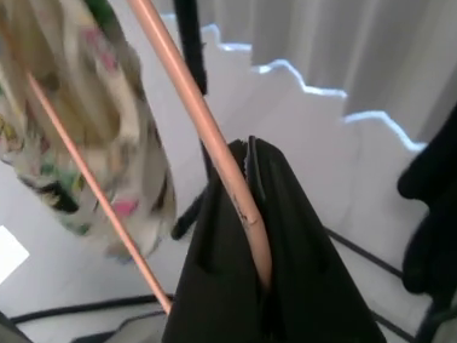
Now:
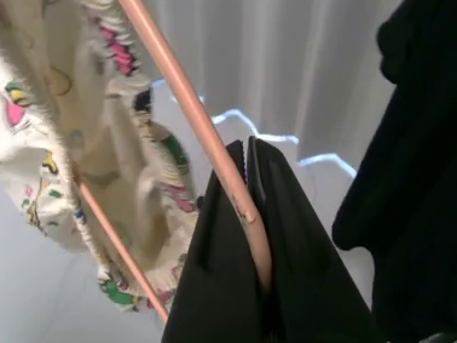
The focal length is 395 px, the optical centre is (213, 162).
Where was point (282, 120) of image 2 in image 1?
[331, 75]
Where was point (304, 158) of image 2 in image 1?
[350, 113]
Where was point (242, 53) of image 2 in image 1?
[295, 2]
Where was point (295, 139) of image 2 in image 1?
[343, 94]
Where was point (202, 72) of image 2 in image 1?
[251, 20]
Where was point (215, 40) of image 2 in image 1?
out of view
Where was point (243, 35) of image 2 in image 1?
out of view
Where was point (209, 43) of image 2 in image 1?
out of view
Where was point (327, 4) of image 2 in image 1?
out of view
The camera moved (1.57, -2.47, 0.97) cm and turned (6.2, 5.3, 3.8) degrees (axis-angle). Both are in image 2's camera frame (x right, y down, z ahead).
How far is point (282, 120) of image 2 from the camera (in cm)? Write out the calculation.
In image 1: (331, 75)
Lens distortion: small
Without the rotation = (331, 75) rotated by (-6.2, -5.3, -3.8) degrees = (286, 114)
Shift in y = 114 − 120 = -6 px, too small to triangulate
Depth by eye ≈ 147.1 cm
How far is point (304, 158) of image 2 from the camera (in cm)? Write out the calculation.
In image 1: (350, 113)
Lens distortion: small
Without the rotation = (350, 113) rotated by (-6.2, -5.3, -3.8) degrees = (307, 149)
Shift in y = 149 − 158 = -9 px, too small to triangulate
Depth by eye ≈ 145.1 cm
